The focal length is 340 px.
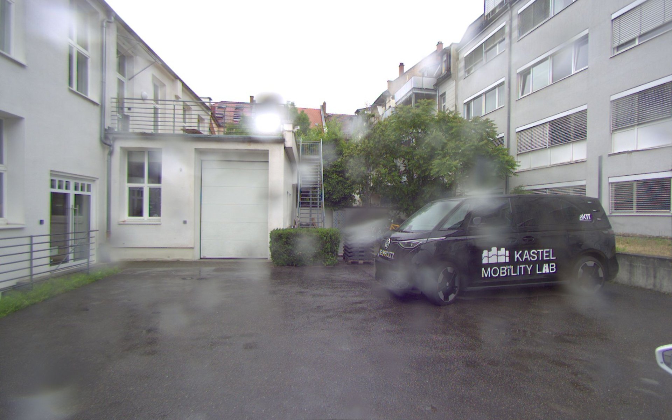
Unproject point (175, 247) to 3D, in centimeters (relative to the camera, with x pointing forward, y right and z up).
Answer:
(1143, -542, -112)

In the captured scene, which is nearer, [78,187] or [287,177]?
[78,187]

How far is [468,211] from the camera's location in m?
6.09

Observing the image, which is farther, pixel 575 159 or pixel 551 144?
pixel 551 144

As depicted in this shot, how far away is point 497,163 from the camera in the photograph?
16.0 metres

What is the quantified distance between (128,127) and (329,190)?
39.3ft

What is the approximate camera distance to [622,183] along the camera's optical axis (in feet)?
48.4

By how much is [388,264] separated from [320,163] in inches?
693

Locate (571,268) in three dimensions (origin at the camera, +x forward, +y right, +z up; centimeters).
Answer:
(648, 438, -101)

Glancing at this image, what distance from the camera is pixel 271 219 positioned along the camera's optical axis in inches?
459

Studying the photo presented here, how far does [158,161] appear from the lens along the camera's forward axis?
1129cm

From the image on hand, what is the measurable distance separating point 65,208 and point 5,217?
1722 millimetres

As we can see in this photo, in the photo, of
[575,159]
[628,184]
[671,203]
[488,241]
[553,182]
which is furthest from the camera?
[553,182]

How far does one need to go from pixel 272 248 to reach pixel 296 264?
30.9 inches

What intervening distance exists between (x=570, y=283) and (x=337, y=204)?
662 inches

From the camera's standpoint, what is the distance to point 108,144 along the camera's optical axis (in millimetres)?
11138

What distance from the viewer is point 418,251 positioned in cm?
590

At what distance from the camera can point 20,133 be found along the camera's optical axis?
8.02 meters

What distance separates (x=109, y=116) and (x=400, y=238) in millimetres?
10832

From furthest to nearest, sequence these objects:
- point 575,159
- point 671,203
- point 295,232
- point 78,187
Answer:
1. point 575,159
2. point 671,203
3. point 78,187
4. point 295,232

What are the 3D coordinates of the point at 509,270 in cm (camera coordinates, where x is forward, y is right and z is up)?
(617, 307, -99)

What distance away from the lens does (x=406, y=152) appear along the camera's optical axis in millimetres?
18780
